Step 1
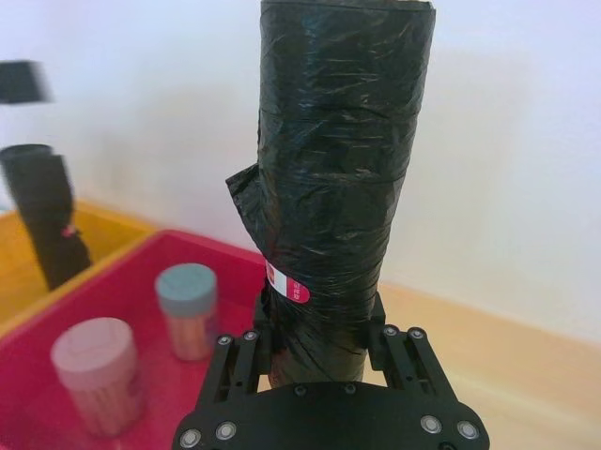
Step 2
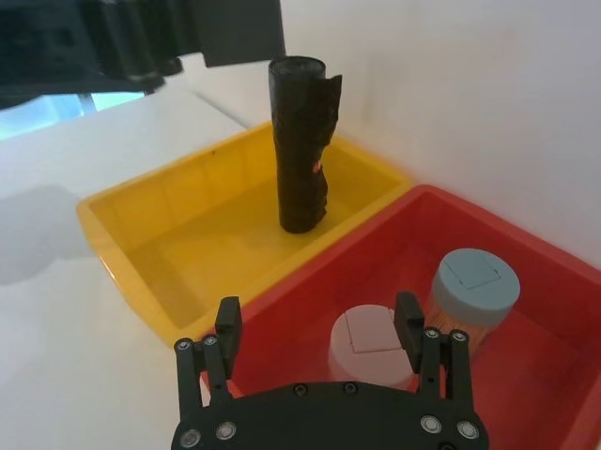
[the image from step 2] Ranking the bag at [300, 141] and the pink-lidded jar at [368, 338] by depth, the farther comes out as the bag.
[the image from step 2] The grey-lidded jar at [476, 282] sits 230 mm from the camera.
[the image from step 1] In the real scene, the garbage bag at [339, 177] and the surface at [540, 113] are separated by 212 mm, point to point.
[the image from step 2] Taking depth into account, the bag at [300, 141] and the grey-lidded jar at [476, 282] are 164 mm apart.
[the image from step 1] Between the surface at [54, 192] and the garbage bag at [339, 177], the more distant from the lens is the surface at [54, 192].
